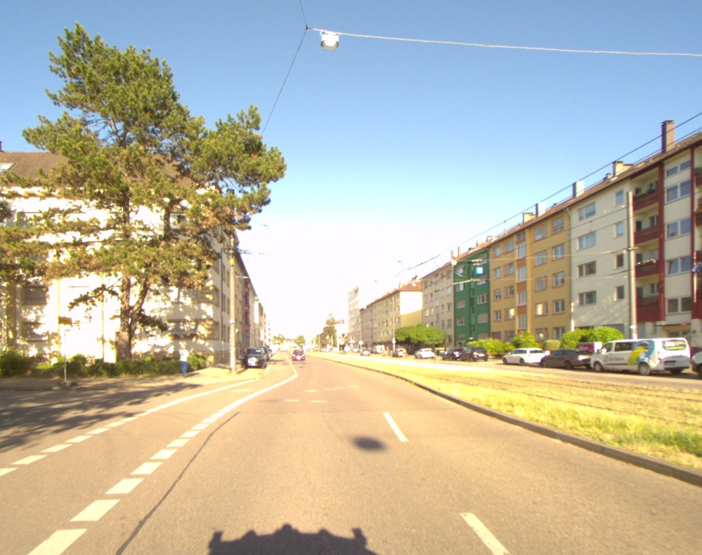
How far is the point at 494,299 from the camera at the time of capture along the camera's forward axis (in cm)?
6061

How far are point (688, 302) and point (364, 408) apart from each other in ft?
114

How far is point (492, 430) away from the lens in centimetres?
824

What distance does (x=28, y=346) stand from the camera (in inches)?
1275

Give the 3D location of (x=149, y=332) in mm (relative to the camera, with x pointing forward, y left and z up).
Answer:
(27341, 13951, -3695)

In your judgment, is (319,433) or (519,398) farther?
(519,398)

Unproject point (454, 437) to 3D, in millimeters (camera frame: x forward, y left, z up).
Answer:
(7705, -1888, -2985)

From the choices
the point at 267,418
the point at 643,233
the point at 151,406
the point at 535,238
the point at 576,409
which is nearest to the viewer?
the point at 267,418

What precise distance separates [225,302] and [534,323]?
35223mm

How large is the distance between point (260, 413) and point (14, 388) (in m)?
13.4

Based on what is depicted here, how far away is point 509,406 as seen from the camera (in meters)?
10.6

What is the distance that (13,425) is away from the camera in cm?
876

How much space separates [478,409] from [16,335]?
38.4 m

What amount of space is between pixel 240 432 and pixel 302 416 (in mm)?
2587

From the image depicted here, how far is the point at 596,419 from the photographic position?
27.8 feet

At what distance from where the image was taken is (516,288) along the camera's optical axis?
54.8 metres

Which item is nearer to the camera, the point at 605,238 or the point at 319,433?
the point at 319,433

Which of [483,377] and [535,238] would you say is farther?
[535,238]

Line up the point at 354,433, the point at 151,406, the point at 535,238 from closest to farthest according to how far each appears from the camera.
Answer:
1. the point at 354,433
2. the point at 151,406
3. the point at 535,238

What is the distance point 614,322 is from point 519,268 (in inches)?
641

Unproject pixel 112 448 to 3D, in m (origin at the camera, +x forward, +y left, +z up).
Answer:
(6.55, 4.18, -2.93)

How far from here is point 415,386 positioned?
16.4m

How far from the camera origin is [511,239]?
2251 inches
